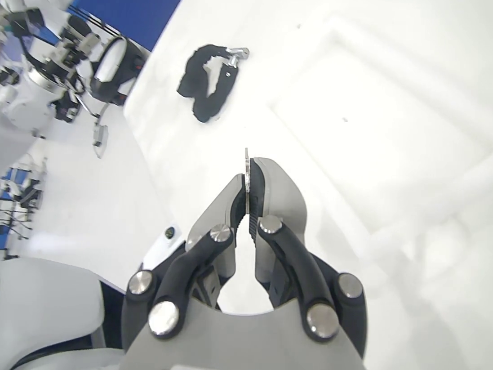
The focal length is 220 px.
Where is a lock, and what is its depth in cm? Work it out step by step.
Position in the image: (207, 81)
Edge pixels: (192, 111), (223, 46)
Size in the image = sqrt((223 - 192)^2 + (111 - 46)^2) = 72 px
Real size: about 13.9 cm
Depth = focal length * real size / size in the image = 220 * 13.9 / 72 = 42.5 cm
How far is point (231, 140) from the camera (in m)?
0.37
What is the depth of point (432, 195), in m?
0.19
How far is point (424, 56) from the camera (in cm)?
22.0
